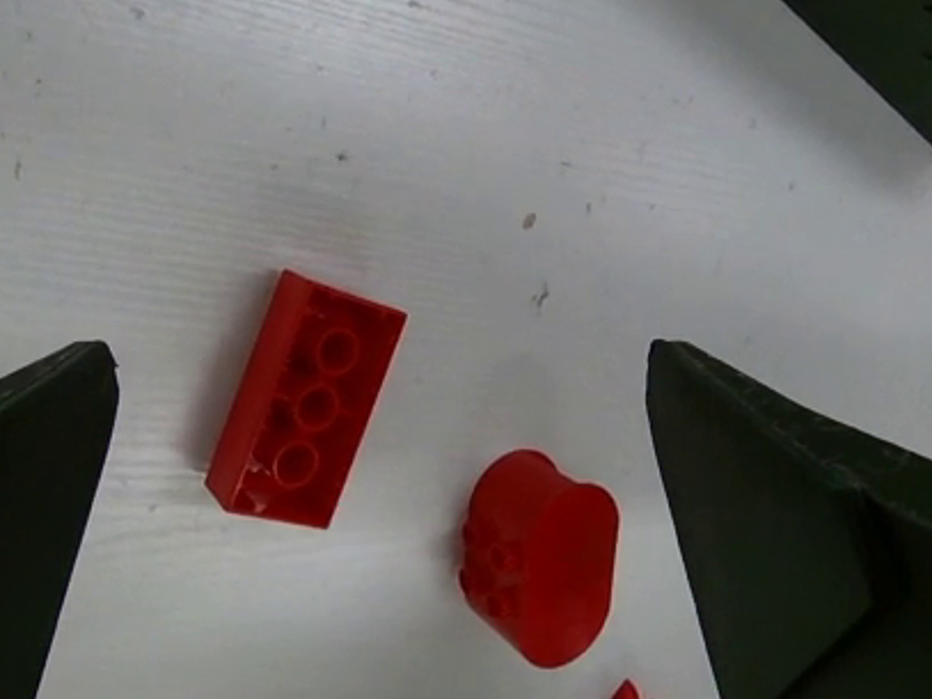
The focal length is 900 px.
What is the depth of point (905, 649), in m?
0.072
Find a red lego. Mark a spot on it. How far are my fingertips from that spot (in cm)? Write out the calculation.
Where the fingertips would meet: at (374, 360), depth ≈ 14.9 cm
Red lego: at (324, 347), depth ≈ 24.3 cm
Forward = object depth - fingertip depth = 24.3 - 14.9 = 9.4 cm
Right of the fingertips ≈ -1.7 cm
Down from the fingertips ≈ 0.7 cm
Straight-line distance = √(forward² + right² + down²) = √(9.4² + (-1.7)² + 0.7²) = 9.6 cm
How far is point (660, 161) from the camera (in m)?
0.315
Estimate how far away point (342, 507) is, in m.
0.274
